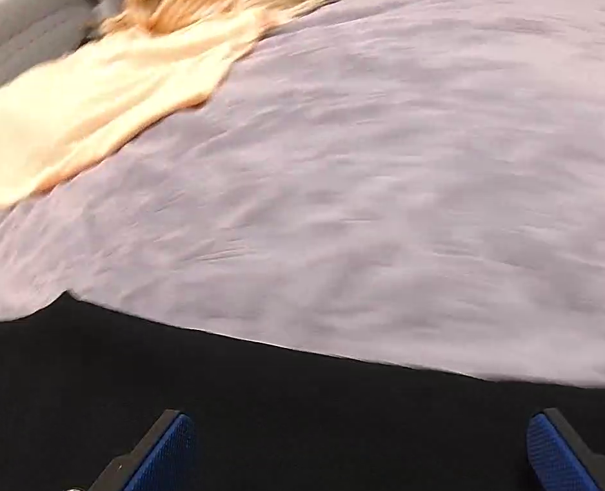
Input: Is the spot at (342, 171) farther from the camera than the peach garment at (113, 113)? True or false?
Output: false
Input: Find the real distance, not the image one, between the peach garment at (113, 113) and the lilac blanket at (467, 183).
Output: 51.1 centimeters
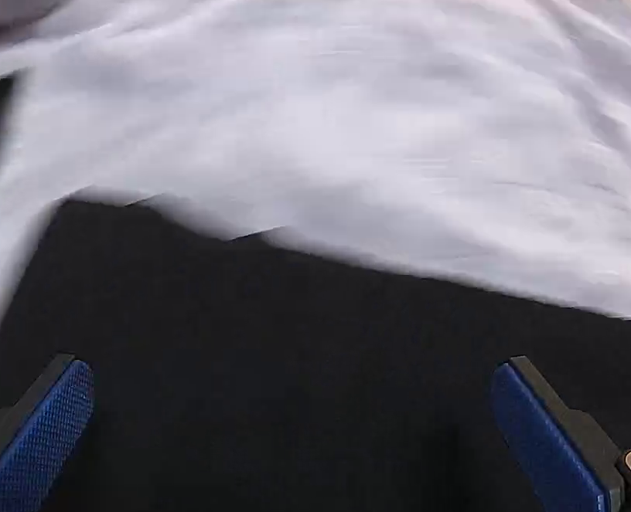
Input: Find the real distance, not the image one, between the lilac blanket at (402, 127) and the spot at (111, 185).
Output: 15.0 centimeters
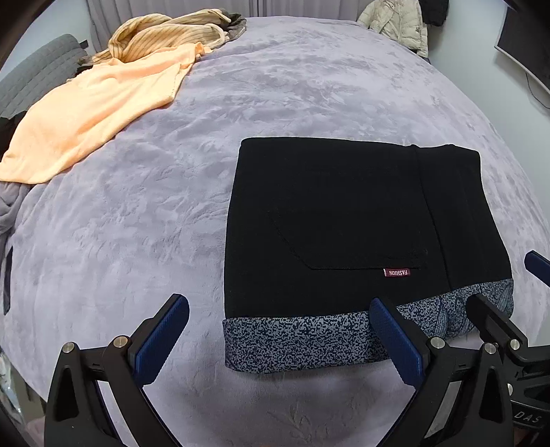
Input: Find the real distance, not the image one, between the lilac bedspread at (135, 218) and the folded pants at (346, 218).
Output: 23.7 centimeters
